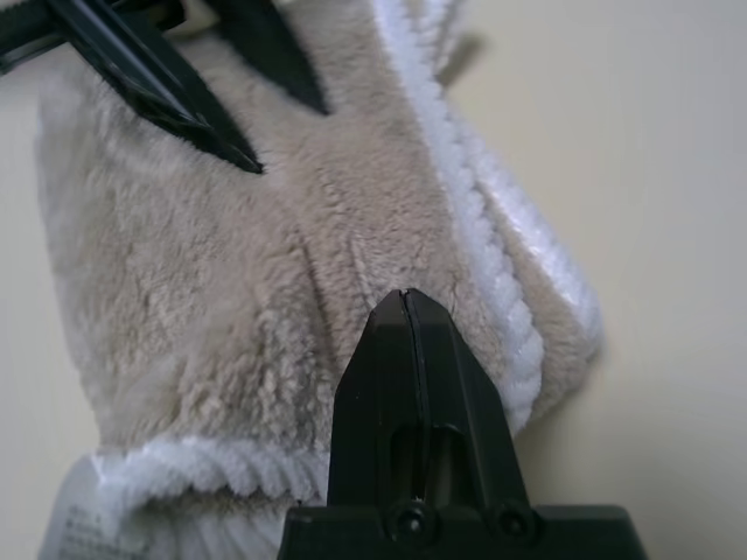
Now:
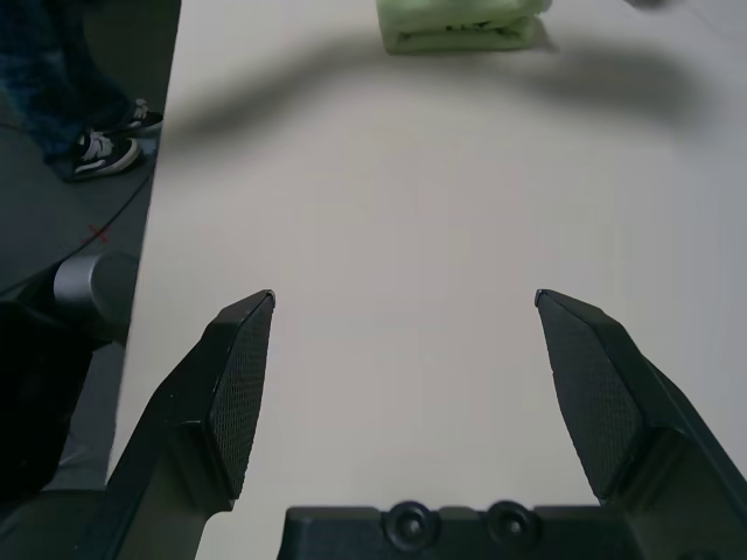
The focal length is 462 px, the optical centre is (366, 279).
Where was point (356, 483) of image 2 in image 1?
out of view
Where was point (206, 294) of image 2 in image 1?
out of view
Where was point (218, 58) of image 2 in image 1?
out of view
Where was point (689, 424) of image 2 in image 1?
on the gripper
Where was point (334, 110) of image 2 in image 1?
out of view
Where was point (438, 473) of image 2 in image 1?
out of view
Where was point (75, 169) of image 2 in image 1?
out of view
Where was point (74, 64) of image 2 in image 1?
out of view
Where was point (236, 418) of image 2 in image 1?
on the gripper
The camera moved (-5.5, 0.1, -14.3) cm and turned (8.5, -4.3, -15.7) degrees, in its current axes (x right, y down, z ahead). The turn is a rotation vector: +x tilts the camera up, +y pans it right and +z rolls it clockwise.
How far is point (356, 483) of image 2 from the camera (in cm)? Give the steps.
Same point in image 1: out of view, so can't triangulate
Estimated depth ≈ 24.8 cm
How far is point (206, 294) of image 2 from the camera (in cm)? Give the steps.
Same point in image 1: out of view, so can't triangulate
Estimated depth ≈ 31.0 cm
